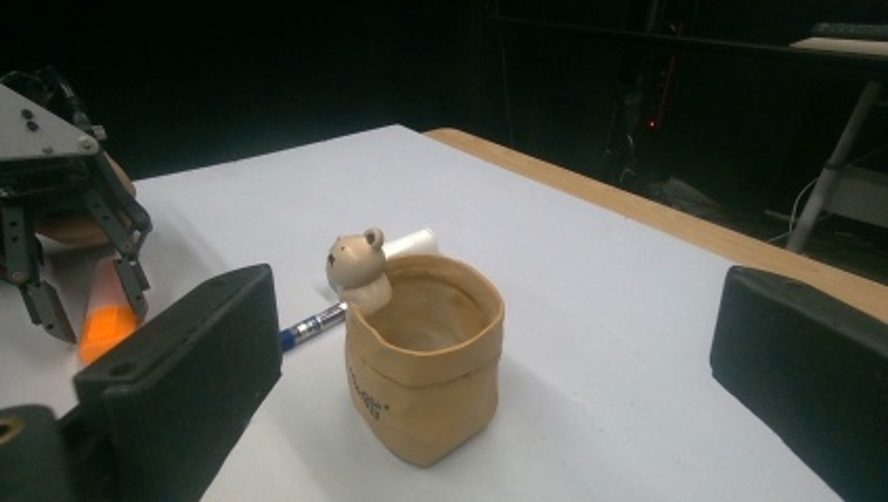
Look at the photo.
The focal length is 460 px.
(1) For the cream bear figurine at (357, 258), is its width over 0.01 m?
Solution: yes
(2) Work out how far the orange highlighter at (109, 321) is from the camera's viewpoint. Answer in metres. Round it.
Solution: 0.29 m
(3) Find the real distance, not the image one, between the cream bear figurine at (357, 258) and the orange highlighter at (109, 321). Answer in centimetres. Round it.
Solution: 20 cm
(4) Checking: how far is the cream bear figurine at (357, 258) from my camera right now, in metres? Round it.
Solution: 0.20 m
